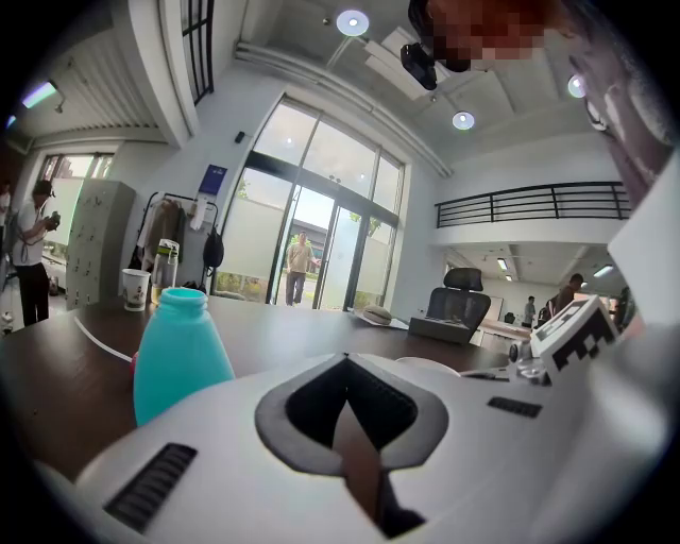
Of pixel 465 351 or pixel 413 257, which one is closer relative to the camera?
pixel 465 351

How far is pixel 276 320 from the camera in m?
0.459

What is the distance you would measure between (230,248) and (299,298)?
1.394 m

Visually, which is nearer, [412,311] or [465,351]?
[465,351]

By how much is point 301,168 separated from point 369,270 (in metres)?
2.378

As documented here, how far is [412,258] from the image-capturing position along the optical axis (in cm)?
359.2

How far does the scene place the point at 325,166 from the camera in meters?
2.733

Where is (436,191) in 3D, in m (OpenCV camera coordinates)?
(2.709, -2.333, 3.935)

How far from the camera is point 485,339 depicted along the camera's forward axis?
1.708m

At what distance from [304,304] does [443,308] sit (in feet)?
7.226

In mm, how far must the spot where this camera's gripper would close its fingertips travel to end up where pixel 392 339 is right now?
432

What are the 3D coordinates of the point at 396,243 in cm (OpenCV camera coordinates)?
(126.2, -66.5, 353.9)

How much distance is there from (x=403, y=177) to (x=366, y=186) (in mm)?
1298

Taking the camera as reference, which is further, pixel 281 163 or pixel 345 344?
pixel 281 163

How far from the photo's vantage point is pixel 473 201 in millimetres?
3071

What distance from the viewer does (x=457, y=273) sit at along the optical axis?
1159 millimetres

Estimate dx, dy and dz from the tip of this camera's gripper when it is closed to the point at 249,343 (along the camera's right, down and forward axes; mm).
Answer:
(-192, 88, 168)

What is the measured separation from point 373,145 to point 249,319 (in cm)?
432.8

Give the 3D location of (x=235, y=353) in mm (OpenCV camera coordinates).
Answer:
(-184, 139, 230)

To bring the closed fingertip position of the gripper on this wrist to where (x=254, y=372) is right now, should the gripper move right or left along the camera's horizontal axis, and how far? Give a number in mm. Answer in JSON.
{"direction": "left", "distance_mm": 138}

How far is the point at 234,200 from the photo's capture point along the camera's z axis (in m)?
2.114

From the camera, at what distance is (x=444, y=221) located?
3.729m

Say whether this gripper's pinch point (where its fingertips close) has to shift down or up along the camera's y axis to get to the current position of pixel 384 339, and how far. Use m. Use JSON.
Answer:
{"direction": "down", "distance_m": 0.155}

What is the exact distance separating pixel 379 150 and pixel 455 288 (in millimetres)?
3699

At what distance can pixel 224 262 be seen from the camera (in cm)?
214.3

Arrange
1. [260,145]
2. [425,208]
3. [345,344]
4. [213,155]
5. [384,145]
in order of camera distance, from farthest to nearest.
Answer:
[425,208] > [384,145] > [260,145] > [213,155] > [345,344]

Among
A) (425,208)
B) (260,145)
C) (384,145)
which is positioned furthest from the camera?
(425,208)
